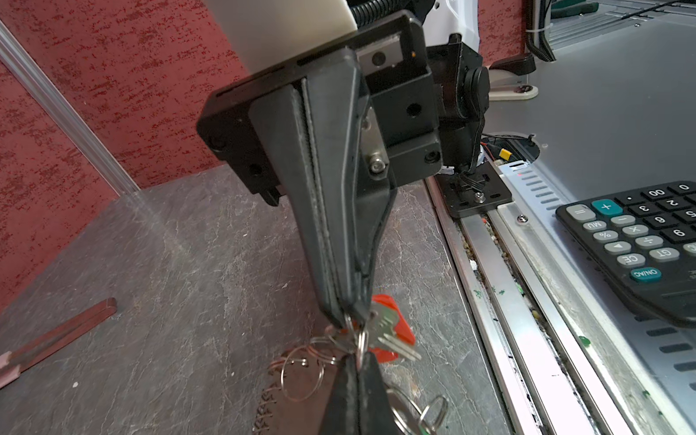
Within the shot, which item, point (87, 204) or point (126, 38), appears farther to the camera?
point (87, 204)

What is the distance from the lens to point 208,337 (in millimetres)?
336

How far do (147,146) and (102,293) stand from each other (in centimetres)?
41.0

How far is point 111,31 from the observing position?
59.4cm

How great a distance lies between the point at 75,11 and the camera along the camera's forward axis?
22.61 inches

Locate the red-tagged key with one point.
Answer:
(388, 327)

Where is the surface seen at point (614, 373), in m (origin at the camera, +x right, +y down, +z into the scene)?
(0.177, 0.096, 0.197)

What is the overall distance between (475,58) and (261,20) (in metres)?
0.27

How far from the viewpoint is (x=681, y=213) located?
233 mm

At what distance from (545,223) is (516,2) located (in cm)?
49.6

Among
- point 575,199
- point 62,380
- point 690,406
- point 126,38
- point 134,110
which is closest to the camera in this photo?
point 690,406

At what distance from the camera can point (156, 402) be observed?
298mm

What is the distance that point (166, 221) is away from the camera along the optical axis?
0.57 meters

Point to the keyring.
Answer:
[303, 377]

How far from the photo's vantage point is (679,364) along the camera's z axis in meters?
0.19

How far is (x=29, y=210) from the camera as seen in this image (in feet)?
1.96

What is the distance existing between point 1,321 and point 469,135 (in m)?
0.74

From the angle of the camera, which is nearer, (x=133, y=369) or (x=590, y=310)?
(x=590, y=310)

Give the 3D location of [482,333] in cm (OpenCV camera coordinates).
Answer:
(11.4, 9.1, 25.4)
